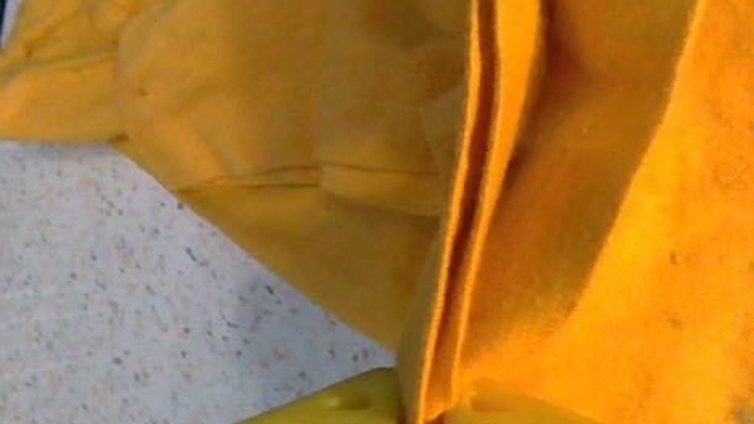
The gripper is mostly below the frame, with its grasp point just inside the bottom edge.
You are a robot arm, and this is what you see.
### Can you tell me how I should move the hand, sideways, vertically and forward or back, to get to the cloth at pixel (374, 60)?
0.011 meters to the left, 0.031 meters up, 0.073 meters forward.

